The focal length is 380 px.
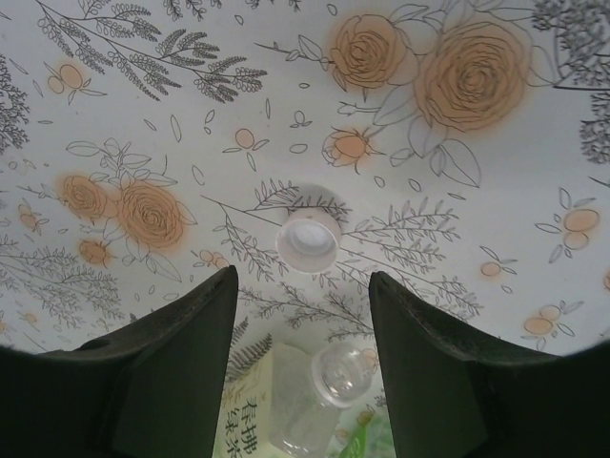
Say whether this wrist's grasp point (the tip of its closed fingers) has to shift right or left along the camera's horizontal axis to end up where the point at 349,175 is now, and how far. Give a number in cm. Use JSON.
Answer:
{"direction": "right", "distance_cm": 2.1}

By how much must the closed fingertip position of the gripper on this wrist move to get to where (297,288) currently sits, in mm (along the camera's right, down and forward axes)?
(-3, 15, 63)

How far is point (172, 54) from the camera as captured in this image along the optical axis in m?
0.16

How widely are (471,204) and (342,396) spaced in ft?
0.36

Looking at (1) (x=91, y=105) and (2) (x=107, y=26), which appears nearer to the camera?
(2) (x=107, y=26)

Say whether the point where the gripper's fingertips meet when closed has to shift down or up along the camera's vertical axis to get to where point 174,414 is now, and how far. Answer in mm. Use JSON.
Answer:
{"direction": "down", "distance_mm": 20}

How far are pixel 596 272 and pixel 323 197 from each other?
0.424 ft

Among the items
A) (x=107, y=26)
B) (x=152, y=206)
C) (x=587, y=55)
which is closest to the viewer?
(x=587, y=55)

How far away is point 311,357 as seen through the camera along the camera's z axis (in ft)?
0.76

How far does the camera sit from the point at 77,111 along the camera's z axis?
187mm

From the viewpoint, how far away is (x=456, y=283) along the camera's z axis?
0.19 metres

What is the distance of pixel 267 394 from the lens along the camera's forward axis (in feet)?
0.66

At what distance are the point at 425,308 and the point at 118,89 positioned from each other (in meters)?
0.17

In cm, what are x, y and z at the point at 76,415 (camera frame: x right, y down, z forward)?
(-3.2, 2.6, 5.1)

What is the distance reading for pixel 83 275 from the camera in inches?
9.74

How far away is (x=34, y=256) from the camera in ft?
0.82

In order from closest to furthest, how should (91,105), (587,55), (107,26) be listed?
(587,55) < (107,26) < (91,105)

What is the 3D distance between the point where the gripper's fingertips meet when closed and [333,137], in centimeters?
6.2

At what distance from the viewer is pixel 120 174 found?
7.89 inches

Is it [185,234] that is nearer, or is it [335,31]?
[335,31]

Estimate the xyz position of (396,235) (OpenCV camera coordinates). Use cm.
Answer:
(4.3, 0.4, 18.2)

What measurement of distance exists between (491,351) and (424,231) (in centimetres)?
11.5

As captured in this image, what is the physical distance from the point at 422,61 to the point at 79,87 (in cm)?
15.9

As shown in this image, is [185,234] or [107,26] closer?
[107,26]

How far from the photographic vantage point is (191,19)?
0.15 meters

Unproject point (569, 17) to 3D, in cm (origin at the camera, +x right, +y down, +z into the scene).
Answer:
(9.0, -7.2, 12.7)

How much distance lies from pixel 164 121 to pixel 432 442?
6.65 inches
